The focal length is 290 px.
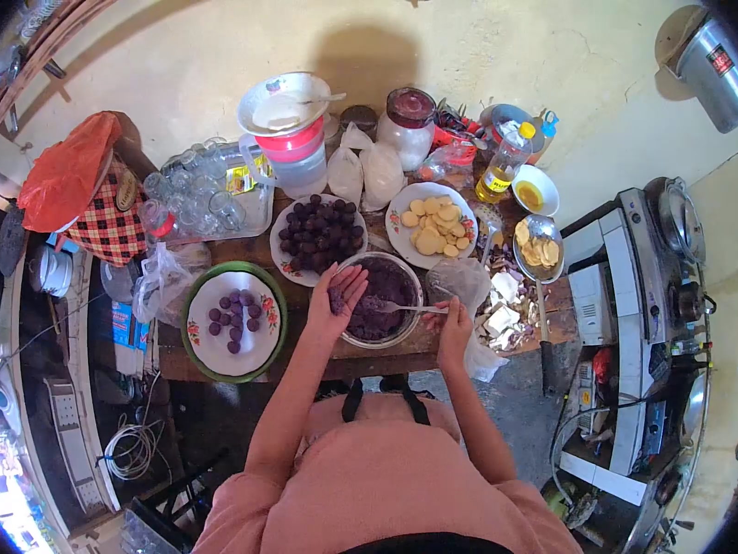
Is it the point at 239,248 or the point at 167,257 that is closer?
the point at 167,257

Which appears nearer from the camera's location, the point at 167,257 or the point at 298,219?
the point at 167,257

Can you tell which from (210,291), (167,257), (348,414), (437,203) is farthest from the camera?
(437,203)

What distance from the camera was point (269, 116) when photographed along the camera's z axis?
411 mm

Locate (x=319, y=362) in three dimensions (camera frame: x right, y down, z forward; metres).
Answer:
(-0.073, 0.126, 0.402)

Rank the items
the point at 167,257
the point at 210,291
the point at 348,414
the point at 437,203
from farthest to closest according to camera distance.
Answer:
1. the point at 437,203
2. the point at 210,291
3. the point at 167,257
4. the point at 348,414

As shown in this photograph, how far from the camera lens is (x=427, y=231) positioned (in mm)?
608

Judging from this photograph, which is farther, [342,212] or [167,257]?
[342,212]

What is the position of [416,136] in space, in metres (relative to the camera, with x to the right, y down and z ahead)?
(0.109, -0.323, 0.589)

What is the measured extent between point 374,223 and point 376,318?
0.745ft

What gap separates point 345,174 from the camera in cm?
57.2

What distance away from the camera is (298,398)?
1.220 ft

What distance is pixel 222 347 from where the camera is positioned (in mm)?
517

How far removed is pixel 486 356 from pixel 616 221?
1.095 metres

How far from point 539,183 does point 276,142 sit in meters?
0.670

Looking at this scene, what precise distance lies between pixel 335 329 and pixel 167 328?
18.62 inches

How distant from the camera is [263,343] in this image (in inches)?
20.54

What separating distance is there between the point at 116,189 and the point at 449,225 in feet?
2.721

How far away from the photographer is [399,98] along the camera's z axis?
500 millimetres

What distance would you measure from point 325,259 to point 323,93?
0.324m

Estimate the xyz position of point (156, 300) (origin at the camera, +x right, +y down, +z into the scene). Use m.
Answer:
(-0.486, 0.053, 0.517)

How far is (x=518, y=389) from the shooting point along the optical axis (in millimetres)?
1321

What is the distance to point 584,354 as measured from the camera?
4.485 ft
